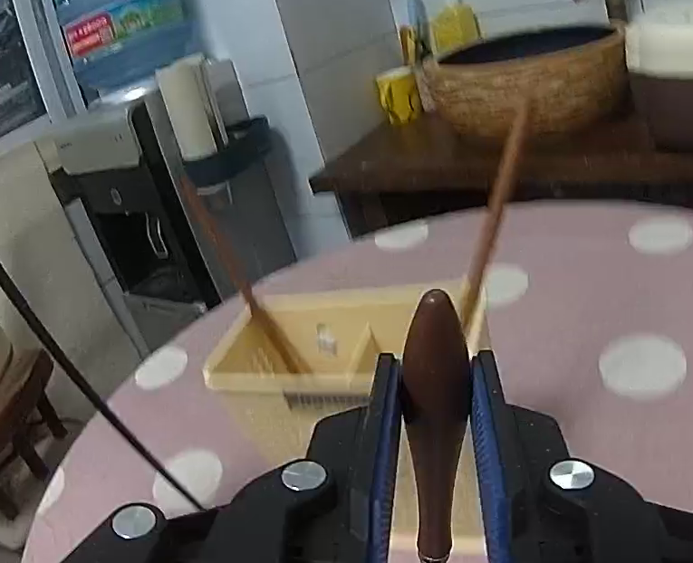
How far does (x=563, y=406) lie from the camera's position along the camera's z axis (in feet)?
1.26

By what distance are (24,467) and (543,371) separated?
70.1 centimetres

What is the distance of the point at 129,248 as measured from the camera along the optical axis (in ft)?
3.81

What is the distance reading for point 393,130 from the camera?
1.14 metres

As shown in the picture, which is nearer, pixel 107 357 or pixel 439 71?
pixel 439 71

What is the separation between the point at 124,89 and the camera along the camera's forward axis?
98.6 centimetres

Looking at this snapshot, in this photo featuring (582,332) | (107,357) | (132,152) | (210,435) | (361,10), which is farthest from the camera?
(107,357)

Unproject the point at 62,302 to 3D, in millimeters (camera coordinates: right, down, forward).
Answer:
(-638, 60, 1130)

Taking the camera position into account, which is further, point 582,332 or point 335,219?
point 335,219

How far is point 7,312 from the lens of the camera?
39.65 inches

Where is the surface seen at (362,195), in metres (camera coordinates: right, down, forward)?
(0.029, -0.159, 1.029)

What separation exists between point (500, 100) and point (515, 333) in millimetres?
458

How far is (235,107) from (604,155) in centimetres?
72.8

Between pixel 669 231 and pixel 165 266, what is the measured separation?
959mm

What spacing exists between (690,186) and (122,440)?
31.28 inches

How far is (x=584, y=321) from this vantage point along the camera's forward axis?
0.45m

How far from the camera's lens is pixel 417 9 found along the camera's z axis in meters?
1.18

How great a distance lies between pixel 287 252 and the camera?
1263mm

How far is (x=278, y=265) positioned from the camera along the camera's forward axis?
1243mm

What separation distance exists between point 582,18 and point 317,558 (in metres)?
1.22

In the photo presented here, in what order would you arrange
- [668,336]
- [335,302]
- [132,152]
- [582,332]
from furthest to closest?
[132,152], [582,332], [668,336], [335,302]

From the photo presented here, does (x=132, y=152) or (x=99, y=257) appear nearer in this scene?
(x=132, y=152)

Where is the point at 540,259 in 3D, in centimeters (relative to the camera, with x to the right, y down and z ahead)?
(20.2, -2.2, 56.0)
